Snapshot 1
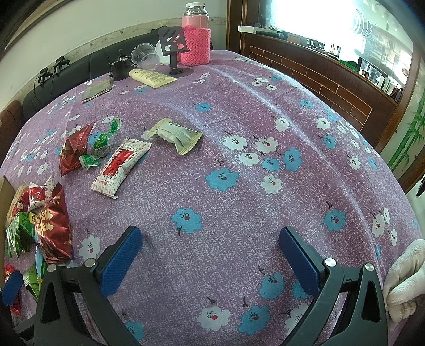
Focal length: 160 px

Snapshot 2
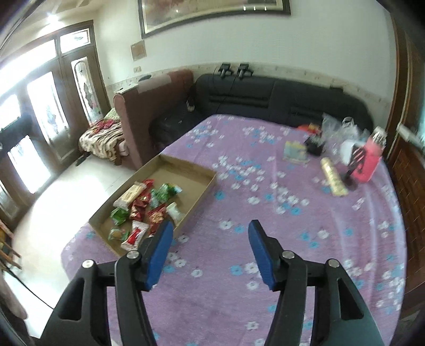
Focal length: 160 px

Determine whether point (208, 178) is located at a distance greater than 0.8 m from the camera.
No.

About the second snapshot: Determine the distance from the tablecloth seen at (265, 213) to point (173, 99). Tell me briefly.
Best guess: 1.555 m.

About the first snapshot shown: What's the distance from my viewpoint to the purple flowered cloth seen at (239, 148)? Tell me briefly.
I'd say 0.161 m.

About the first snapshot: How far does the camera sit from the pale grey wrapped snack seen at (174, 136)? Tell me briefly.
The pale grey wrapped snack seen at (174, 136) sits about 0.149 m away.

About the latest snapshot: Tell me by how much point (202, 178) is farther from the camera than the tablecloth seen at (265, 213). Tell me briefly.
It's 0.091 m deeper.

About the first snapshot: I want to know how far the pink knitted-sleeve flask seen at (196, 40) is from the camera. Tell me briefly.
About 0.277 m from the camera.

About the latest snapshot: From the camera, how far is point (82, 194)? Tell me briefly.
That's 1.556 m.

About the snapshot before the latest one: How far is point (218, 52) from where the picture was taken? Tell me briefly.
0.418 m.

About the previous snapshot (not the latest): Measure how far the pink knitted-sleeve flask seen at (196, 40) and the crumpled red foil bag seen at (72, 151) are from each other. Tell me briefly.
Approximately 0.350 m.

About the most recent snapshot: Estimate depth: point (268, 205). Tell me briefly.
About 0.365 m from the camera.

